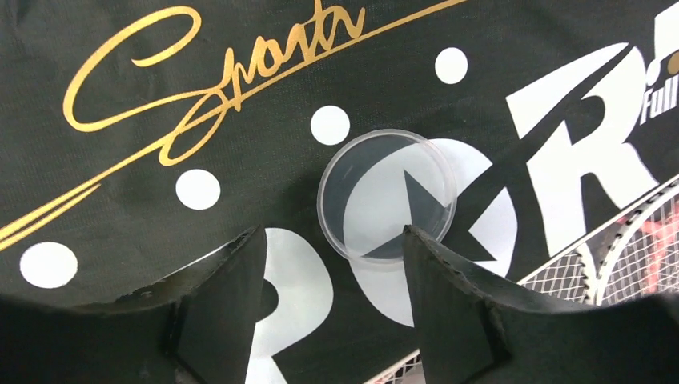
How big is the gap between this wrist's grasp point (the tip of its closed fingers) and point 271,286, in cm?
4.8

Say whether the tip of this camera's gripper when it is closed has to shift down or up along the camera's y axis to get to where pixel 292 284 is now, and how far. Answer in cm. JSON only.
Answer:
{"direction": "down", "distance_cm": 2.9}

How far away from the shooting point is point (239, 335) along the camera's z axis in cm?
10.7

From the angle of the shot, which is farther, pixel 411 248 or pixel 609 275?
pixel 609 275

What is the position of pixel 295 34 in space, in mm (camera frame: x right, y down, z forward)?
(-18, -67, 145)

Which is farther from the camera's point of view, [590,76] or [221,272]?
[590,76]

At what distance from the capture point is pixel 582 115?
0.588 ft

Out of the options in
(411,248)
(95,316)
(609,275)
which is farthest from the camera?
(609,275)

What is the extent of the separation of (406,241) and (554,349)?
95 millimetres

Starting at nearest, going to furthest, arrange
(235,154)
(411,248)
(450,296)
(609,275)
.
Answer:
(450,296), (411,248), (235,154), (609,275)

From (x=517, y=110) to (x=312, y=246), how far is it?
4.80 inches

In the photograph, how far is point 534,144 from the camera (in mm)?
177

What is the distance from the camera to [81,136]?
0.14m

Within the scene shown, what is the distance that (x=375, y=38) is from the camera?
0.496 ft

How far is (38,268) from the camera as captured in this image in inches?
5.88

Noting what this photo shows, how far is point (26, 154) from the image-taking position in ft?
0.46

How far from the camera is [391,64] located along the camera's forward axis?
155mm

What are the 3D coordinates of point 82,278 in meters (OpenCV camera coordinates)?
(-0.115, 0.039, 0.154)

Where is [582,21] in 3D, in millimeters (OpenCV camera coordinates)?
(118, -83, 165)

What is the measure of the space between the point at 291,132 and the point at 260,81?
0.03 meters

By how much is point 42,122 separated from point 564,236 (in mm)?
265

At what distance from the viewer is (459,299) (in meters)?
0.08

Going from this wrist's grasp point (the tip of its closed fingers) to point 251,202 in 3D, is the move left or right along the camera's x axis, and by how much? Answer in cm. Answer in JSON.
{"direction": "left", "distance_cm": 3.9}

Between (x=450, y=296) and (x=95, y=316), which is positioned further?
(x=450, y=296)

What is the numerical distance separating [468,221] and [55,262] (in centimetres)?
19.6

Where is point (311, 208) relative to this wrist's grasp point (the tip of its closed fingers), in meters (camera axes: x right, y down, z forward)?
(-0.011, -0.009, 0.017)
